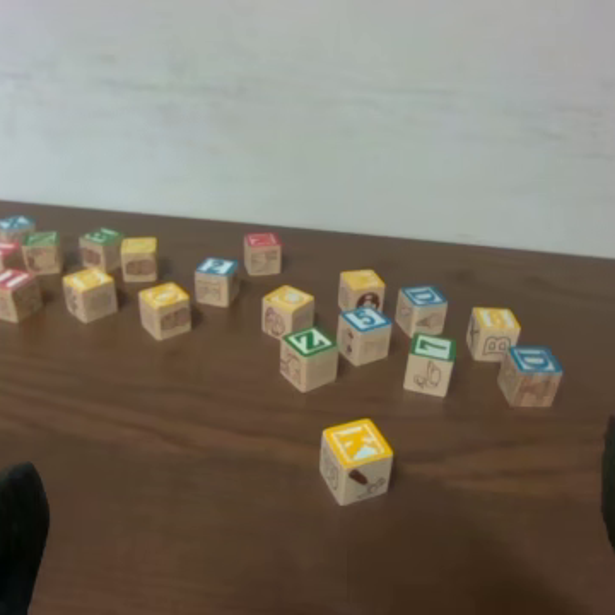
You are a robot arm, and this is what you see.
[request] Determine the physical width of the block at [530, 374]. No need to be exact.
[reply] roughly 0.04 m
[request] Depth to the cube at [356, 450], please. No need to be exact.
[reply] roughly 0.30 m
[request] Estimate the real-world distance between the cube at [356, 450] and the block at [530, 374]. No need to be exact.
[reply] roughly 0.14 m
